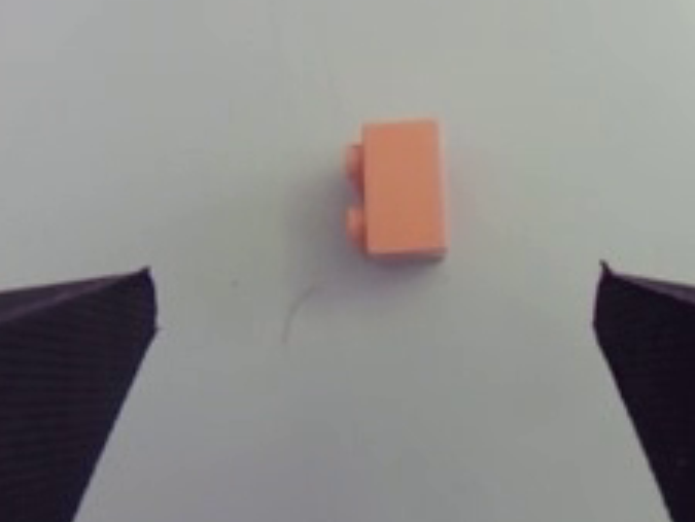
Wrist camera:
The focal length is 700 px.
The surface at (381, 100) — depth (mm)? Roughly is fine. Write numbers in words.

one hundred ninety-seven millimetres

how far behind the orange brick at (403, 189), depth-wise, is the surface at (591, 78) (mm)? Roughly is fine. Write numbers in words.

twenty-six millimetres

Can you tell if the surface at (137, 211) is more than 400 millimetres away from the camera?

no

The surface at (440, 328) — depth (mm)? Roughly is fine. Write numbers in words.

one hundred ninety-one millimetres

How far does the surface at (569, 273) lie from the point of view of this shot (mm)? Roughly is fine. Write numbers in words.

one hundred eighty-eight millimetres

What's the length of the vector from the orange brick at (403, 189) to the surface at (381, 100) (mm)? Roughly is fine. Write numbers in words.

forty-five millimetres

